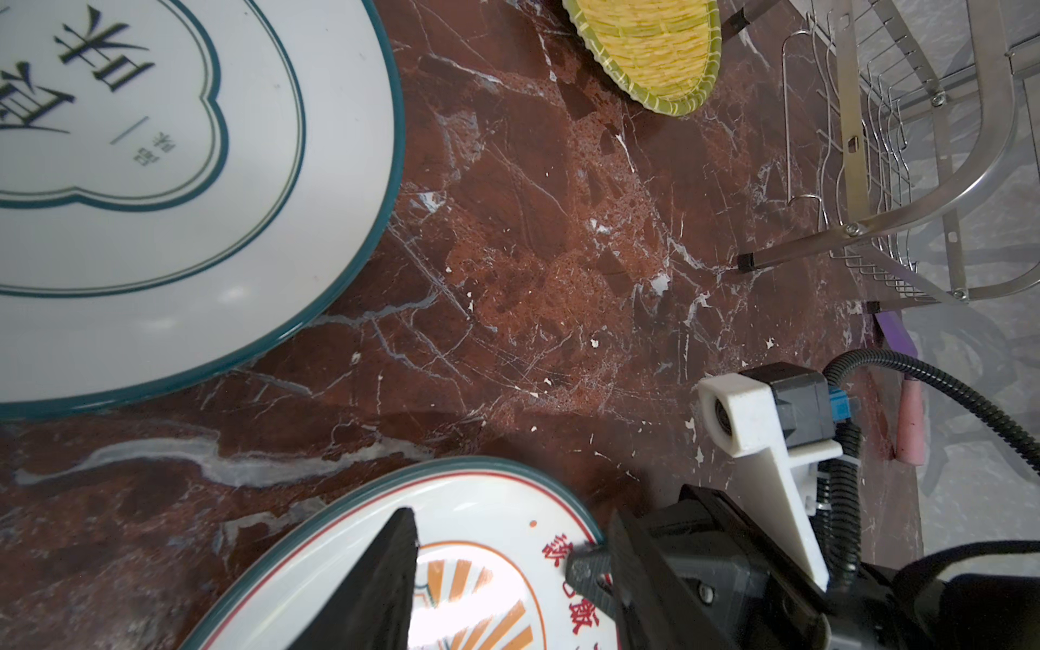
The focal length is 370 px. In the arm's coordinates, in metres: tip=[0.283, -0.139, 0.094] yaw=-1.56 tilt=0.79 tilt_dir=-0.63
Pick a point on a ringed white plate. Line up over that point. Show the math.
Ringed white plate: at (203, 125)
Where the gripper would land: (434, 479)
Error right in the picture ≈ -0.085 m
Error up in the picture ≈ 0.124 m
Picture right, in the arm's axes = (cos(yaw), sin(yaw)) = (cos(-1.56), sin(-1.56)) = (0.011, -1.000)
Picture up, in the arm's axes = (-sin(yaw), cos(yaw)) = (1.000, 0.011)
Move = error right × picture right + error up × picture up = -0.085 × (0.011, -1.000) + 0.124 × (1.000, 0.011) = (0.123, 0.086) m
New position = tip + move = (0.283, -0.139) + (0.123, 0.086) = (0.406, -0.053) m
Length of the move = √(0.123² + 0.086²) = 0.150 m
Lined up already (within 0.02 m)? 0.150 ≥ 0.02, so no
